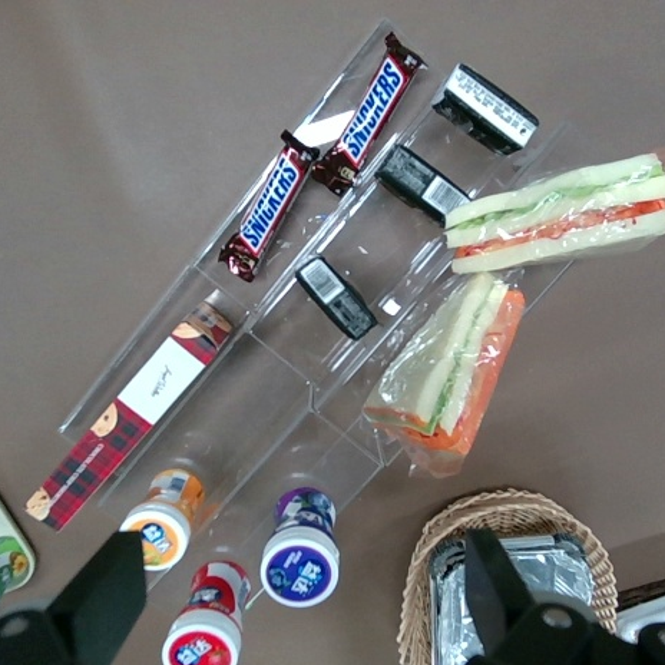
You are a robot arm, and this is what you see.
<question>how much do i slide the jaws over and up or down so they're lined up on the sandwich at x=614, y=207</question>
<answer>17.1 cm right; 11.3 cm up</answer>
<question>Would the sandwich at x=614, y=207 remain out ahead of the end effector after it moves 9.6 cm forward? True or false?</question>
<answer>true</answer>
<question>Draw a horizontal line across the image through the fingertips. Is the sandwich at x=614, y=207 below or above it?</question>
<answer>above</answer>
